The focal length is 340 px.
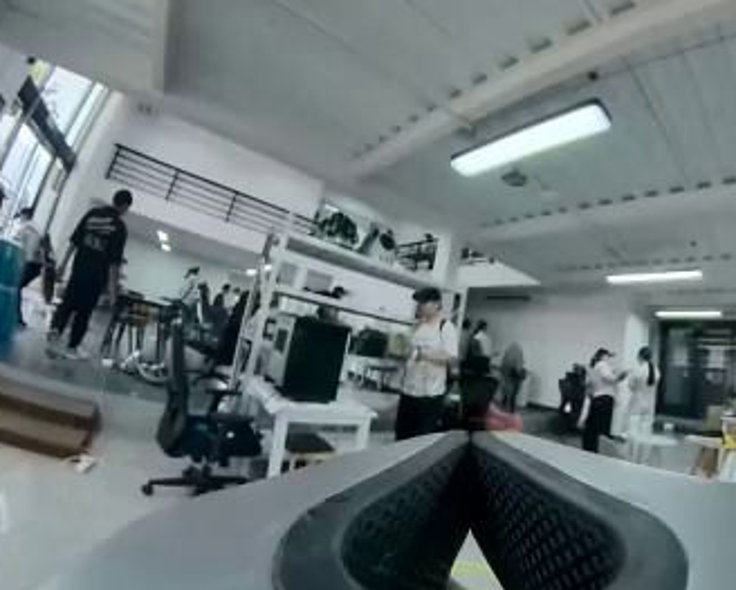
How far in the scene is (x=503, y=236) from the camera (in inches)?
151.31

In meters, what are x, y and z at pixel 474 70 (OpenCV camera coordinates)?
(0.596, -1.391, 1.759)

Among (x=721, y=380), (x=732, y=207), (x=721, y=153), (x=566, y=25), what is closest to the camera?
(x=566, y=25)

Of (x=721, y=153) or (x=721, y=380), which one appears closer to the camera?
(x=721, y=153)

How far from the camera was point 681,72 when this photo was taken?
112.1 cm

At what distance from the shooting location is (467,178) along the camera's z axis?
306.3cm

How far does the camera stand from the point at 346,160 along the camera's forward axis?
3326 mm

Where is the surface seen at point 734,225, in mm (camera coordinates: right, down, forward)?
(3676, -669, 2136)

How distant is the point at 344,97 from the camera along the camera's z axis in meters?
2.371

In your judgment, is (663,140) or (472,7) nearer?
(472,7)

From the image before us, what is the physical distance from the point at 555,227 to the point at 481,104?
202.1 centimetres

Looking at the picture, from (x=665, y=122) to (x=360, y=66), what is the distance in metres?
2.101

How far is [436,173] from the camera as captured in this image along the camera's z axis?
10.263ft

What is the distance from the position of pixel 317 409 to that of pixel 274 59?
2.301m

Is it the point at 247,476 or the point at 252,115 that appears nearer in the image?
the point at 247,476

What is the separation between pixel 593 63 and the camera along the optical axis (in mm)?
1214

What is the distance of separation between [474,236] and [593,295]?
7.454 feet

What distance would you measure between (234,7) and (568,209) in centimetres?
338.3

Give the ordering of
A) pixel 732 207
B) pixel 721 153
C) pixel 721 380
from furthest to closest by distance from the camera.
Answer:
pixel 721 380
pixel 732 207
pixel 721 153

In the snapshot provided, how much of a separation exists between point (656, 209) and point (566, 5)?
213.1cm

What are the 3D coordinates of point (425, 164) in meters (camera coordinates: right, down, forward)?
(0.503, -1.225, 3.016)

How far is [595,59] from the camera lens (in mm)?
1181

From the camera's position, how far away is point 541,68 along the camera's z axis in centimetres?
141.3
